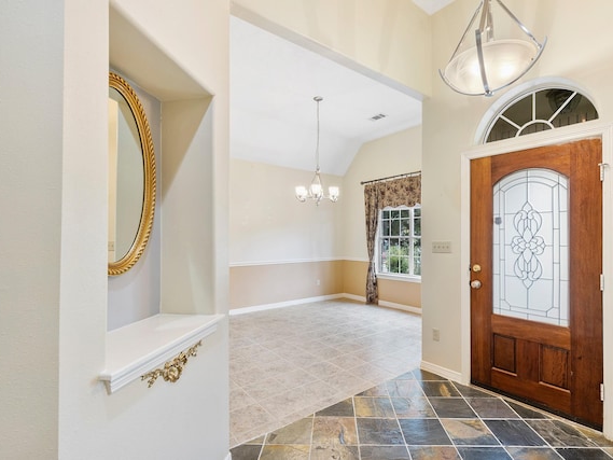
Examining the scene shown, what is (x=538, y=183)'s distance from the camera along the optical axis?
2386mm

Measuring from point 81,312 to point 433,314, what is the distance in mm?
2921

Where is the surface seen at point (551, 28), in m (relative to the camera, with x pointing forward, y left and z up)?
(2.34, -1.88, 1.55)

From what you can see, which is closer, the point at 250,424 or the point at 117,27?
the point at 117,27

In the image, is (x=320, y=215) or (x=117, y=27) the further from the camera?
(x=320, y=215)

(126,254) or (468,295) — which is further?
(468,295)

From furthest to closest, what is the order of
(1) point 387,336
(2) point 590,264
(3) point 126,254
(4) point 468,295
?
(1) point 387,336
(4) point 468,295
(2) point 590,264
(3) point 126,254

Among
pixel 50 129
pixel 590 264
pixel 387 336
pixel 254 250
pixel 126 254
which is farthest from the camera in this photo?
pixel 254 250

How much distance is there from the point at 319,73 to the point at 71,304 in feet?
12.3

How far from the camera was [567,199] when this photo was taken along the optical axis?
2.23 metres

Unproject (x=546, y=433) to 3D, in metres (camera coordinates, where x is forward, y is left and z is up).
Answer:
(2.07, -1.64, -1.39)

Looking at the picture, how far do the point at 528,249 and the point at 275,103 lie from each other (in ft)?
12.6

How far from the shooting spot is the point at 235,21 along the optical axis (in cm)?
292

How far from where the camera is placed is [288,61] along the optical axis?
3619 mm

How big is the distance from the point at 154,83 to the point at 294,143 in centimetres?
452

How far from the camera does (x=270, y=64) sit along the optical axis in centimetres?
367

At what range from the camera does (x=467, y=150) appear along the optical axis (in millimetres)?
2801

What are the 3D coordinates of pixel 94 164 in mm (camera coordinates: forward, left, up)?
(990, 644, 200)

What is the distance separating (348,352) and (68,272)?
132 inches

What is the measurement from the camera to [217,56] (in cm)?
175

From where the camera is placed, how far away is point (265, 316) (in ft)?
18.3

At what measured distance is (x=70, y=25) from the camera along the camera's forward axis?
89 cm

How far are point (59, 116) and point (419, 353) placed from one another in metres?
3.81
